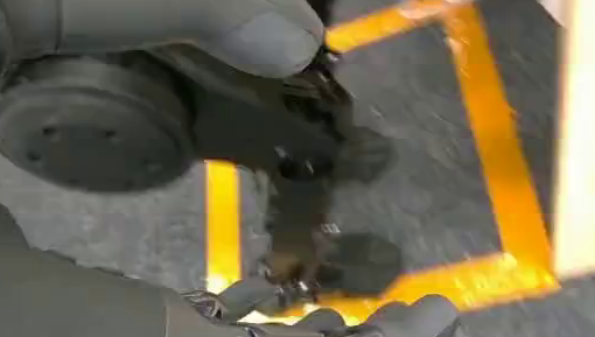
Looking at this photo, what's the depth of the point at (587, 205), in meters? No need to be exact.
0.49 m
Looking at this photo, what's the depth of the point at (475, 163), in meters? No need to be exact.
0.77 m
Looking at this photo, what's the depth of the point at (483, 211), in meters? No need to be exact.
0.73 m
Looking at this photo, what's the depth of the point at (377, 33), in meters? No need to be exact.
0.96 m
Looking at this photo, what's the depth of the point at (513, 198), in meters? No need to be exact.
0.72 m
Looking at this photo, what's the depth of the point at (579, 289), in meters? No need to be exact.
0.63 m
